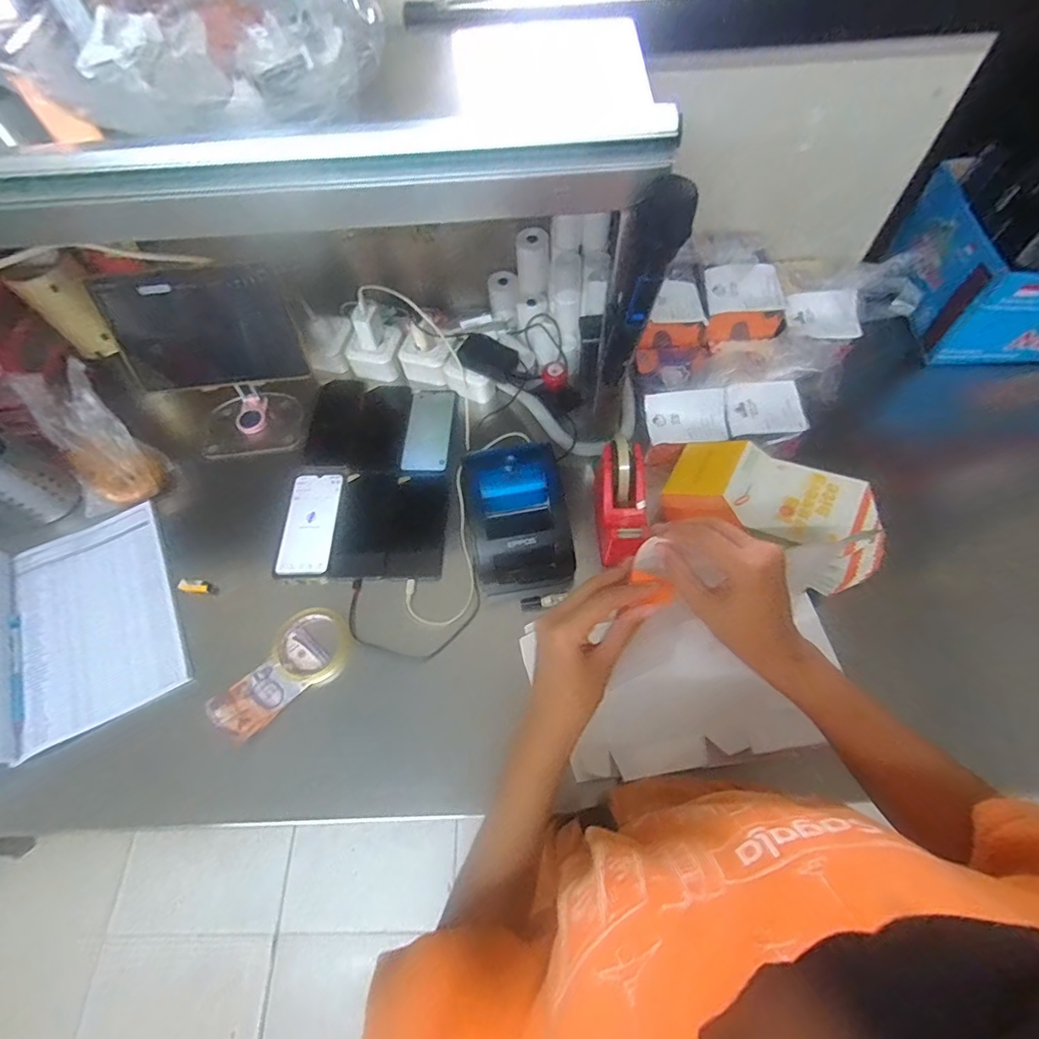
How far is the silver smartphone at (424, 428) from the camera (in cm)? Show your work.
Edges: (436, 391), (423, 475)
Real size parallel to the image plane: about 13.4 cm
Apparent size = sqrt((436 - 423)^2 + (475 - 391)^2) = 85 px
Focal length: about 510 px
Distance = focal length * real size / apparent size = 510 * 13.4 / 85 = 80.4 cm
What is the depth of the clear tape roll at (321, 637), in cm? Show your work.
Edges: (273, 647), (351, 647)
Real size parallel to the image plane: about 10.2 cm
Apparent size = 351 - 273 = 78 px
Distance = focal length * real size / apparent size = 510 * 10.2 / 78 = 66.7 cm
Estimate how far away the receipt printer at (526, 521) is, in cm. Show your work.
Edges: (506, 444), (532, 600)
Real size parallel to the image plane: about 20.9 cm
Apparent size = sqrt((532 - 506)^2 + (600 - 444)^2) = 158 px
Distance = focal length * real size / apparent size = 510 * 20.9 / 158 = 67.5 cm
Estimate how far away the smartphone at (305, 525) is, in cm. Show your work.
Edges: (320, 473), (299, 578)
Real size parallel to the image plane: about 15.3 cm
Apparent size = sqrt((320 - 299)^2 + (578 - 473)^2) = 107 px
Distance = focal length * real size / apparent size = 510 * 15.3 / 107 = 72.9 cm
